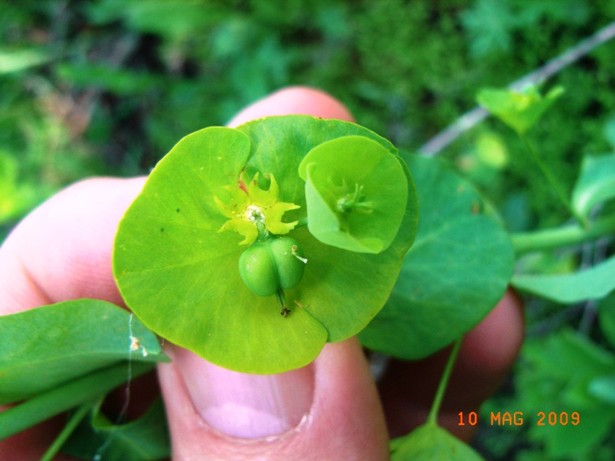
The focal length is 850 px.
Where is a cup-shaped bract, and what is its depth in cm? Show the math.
Pixel: (354, 194)
Edge pixels: (334, 139), (375, 252)
Apparent size = √((375 - 334)² + (252 - 139)²) = 120 px
True size ≈ 1.3 cm
Depth = focal length × true size / apparent size = 850 × 1.3 / 120 = 9.2 cm
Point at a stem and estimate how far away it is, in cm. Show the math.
Pixel: (552, 182)
Edge pixels: (519, 134), (586, 228)
Apparent size = √((586 - 519)² + (228 - 134)²) = 115 px
True size ≈ 1.8 cm
Depth = focal length × true size / apparent size = 850 × 1.8 / 115 = 13.3 cm
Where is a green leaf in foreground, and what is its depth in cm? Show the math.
Pixel: (208, 258)
Edge pixels: (125, 215), (390, 286)
Apparent size = √((390 - 125)² + (286 - 215)²) = 274 px
True size ≈ 3.2 cm
Depth = focal length × true size / apparent size = 850 × 3.2 / 274 = 9.9 cm
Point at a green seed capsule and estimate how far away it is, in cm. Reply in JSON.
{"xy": [272, 266], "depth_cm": 9.2}
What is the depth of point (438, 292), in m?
0.122
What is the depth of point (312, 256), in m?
0.099
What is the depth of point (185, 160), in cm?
9.4
